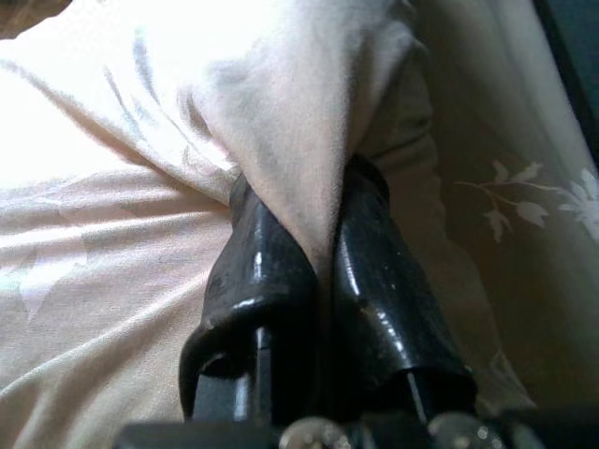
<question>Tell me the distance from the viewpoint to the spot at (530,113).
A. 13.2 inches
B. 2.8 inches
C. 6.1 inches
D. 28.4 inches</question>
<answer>A</answer>
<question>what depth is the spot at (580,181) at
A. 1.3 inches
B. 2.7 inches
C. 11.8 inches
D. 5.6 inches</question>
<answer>C</answer>
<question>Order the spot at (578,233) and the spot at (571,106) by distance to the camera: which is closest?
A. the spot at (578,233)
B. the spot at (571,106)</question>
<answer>A</answer>
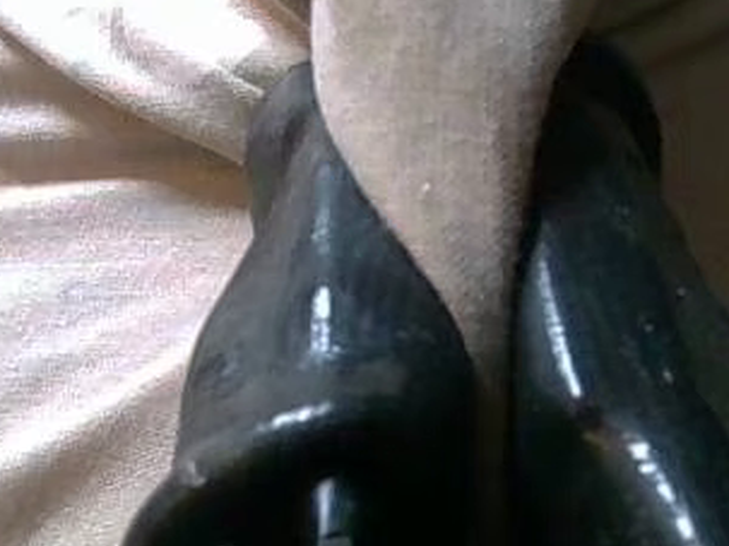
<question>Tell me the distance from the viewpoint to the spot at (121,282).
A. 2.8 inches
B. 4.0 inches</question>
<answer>B</answer>
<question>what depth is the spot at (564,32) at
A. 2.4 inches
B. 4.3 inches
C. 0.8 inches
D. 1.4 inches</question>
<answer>A</answer>
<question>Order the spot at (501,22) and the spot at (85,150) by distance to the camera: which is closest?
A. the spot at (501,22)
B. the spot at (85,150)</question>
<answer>A</answer>
